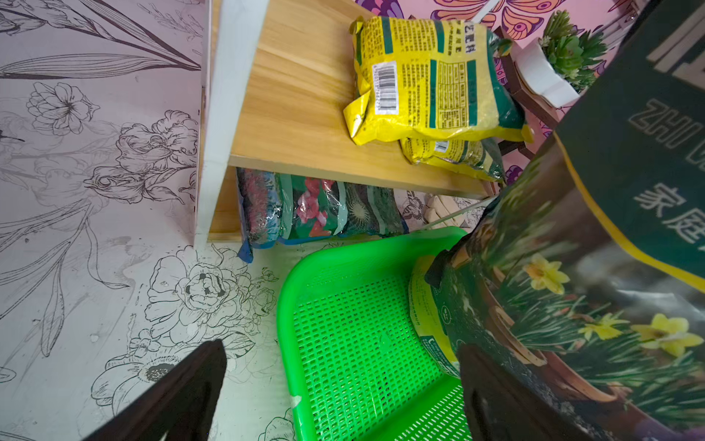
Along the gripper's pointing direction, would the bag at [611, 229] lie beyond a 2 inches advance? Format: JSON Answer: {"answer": true}
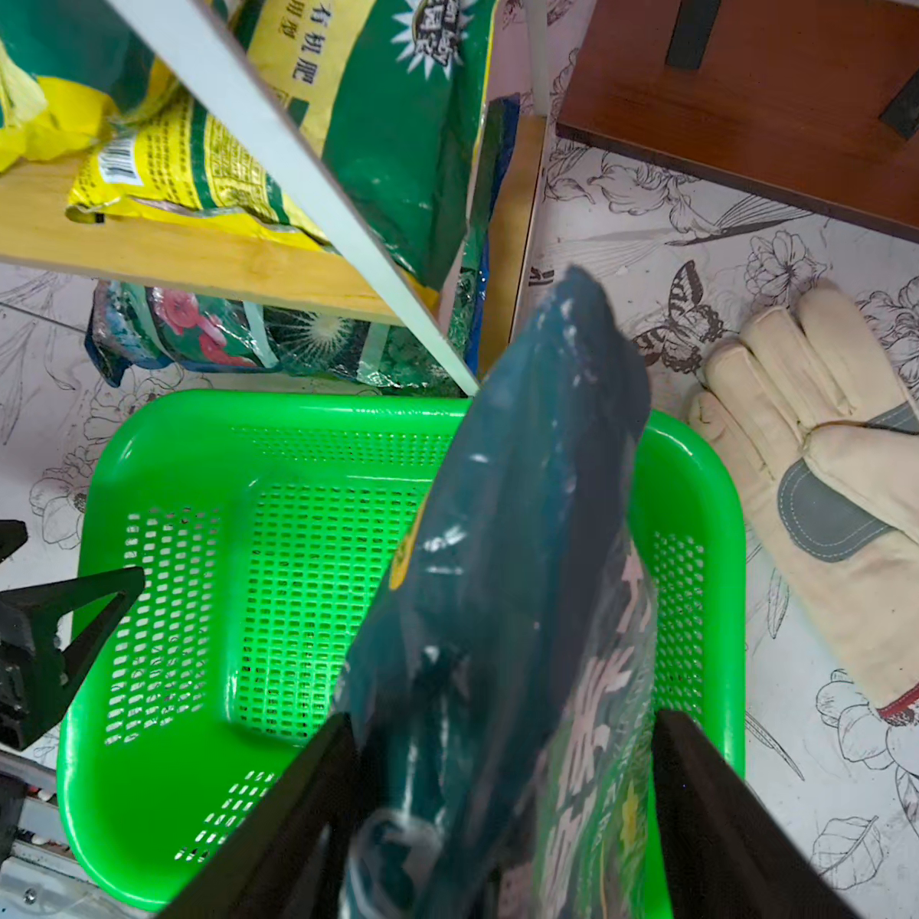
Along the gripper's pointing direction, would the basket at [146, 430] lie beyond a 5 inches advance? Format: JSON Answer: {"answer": true}
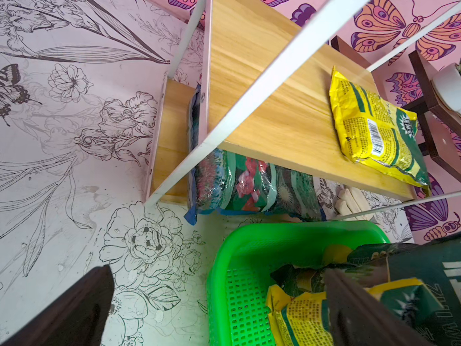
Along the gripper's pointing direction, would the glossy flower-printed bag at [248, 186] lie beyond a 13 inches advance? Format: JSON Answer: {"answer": false}
